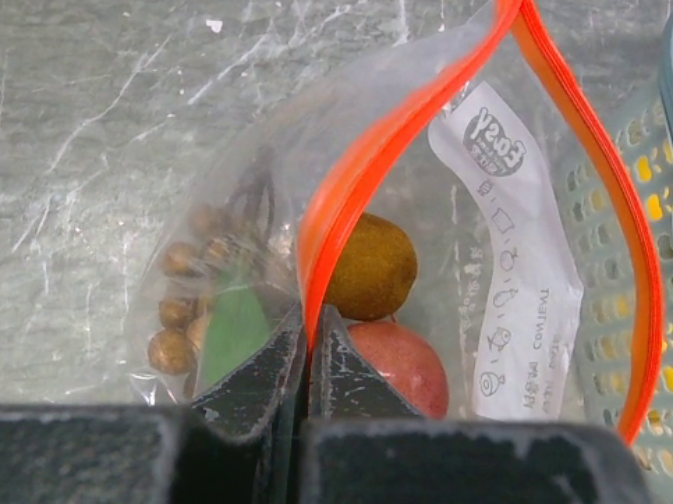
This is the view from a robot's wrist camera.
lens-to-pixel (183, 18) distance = 40.1 cm.
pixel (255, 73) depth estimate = 39.9 cm.
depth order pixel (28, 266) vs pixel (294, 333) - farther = Pixel (28, 266).
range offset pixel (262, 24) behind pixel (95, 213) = 6.1 cm.
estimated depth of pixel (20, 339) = 32.2 cm.
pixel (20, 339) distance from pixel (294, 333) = 27.3 cm.
